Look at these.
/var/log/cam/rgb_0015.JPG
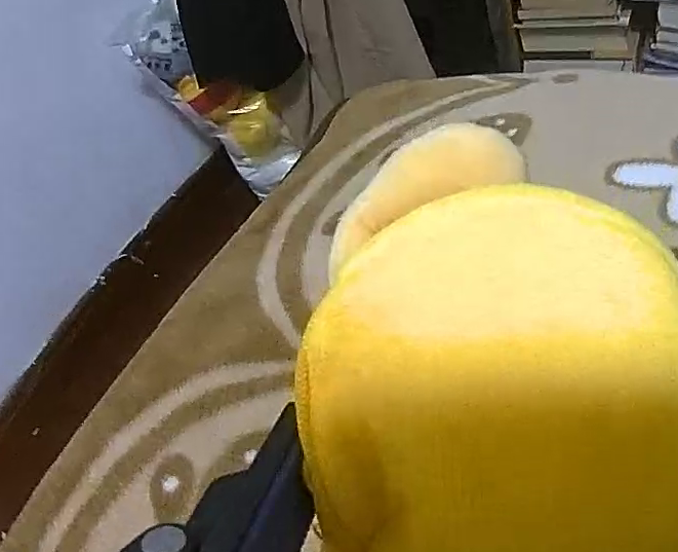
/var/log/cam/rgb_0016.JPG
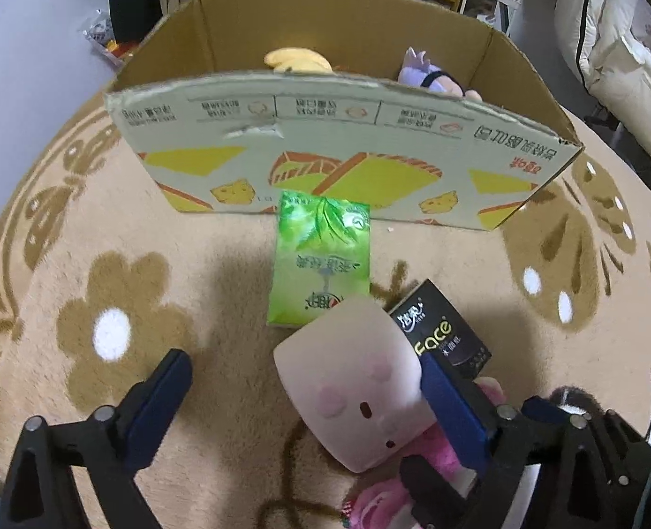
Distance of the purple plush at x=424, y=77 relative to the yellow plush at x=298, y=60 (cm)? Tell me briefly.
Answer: approx 9.5 cm
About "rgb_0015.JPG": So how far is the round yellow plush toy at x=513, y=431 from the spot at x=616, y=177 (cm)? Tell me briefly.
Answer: Roughly 34.0 cm.
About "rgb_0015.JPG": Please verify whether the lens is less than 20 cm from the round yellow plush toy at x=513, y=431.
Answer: yes
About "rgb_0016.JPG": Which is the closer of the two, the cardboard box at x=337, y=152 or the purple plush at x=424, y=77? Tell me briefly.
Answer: It looks like the cardboard box is nearer.
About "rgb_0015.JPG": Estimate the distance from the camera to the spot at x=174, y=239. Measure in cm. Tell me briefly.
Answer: Maybe 129.1 cm.
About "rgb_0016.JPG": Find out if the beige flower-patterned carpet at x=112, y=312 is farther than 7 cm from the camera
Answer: yes
